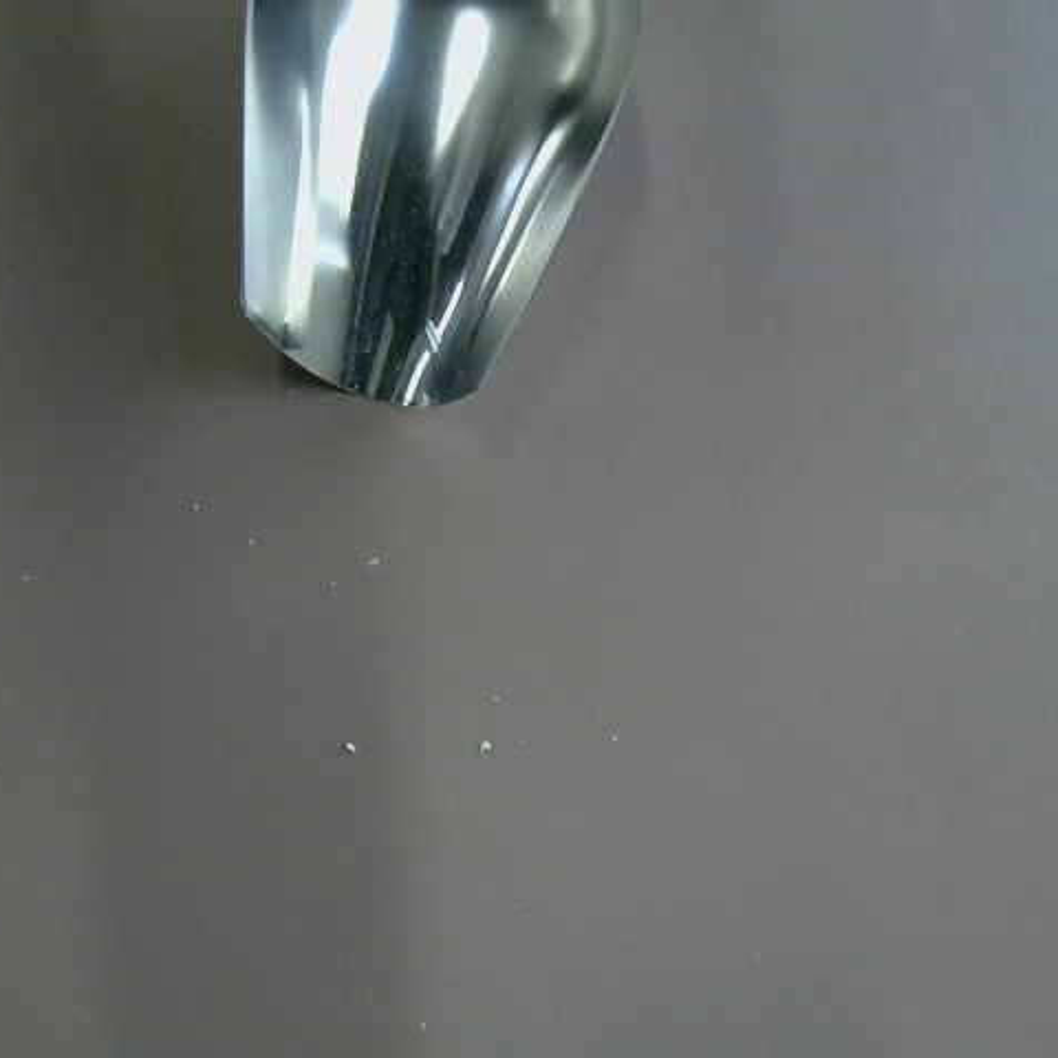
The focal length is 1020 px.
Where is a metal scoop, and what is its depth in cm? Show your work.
Location: (424, 177)
Opposite edges: (241, 203), (576, 203)
Size in the image = 576 - 241 = 335 px
Physical size: about 8.9 cm
Distance = focal length * physical size / size in the image = 1020 * 8.9 / 335 = 27.1 cm
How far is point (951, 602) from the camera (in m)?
0.297
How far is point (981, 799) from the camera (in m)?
0.301
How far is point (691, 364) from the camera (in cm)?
29.2
